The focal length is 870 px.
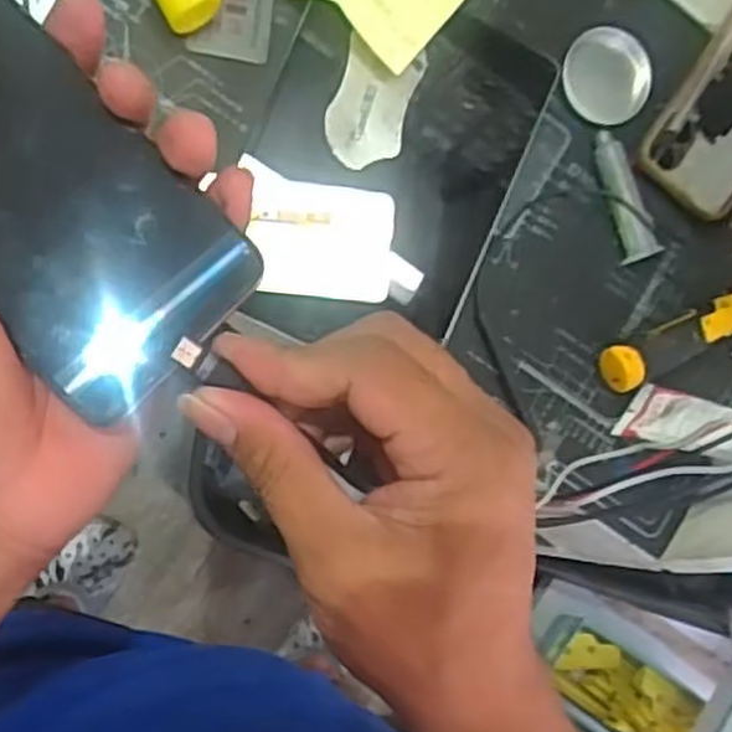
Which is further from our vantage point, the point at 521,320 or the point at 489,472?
the point at 521,320

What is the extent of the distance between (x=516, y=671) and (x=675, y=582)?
0.664 meters

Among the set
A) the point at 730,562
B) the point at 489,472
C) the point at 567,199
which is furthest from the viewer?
the point at 567,199

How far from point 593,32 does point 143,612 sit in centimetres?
95.4

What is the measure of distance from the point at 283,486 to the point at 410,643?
0.189 ft

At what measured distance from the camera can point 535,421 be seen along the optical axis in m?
0.629

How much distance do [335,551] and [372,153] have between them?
41.4cm

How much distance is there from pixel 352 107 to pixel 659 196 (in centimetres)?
23.3

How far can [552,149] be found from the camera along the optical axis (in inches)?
26.23

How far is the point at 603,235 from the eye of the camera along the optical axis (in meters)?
0.669

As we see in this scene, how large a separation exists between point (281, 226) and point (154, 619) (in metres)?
0.852

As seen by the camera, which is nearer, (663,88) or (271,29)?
(271,29)

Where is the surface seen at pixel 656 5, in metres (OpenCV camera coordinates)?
(0.200, -0.250, 0.708)

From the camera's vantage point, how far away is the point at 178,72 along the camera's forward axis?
23.20 inches

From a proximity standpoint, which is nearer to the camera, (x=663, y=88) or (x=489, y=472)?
(x=489, y=472)

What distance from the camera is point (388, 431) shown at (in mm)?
248

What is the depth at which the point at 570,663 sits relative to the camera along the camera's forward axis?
1105 mm

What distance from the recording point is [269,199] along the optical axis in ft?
1.905

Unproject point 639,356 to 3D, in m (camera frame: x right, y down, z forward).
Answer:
(0.180, -0.002, 0.633)

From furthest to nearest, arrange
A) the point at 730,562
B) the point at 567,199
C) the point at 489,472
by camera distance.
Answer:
the point at 567,199 → the point at 730,562 → the point at 489,472

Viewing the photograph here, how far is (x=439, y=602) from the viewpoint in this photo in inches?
9.50

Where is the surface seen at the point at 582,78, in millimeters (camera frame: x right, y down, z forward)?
(144, -194, 675)

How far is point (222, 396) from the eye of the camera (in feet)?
0.850
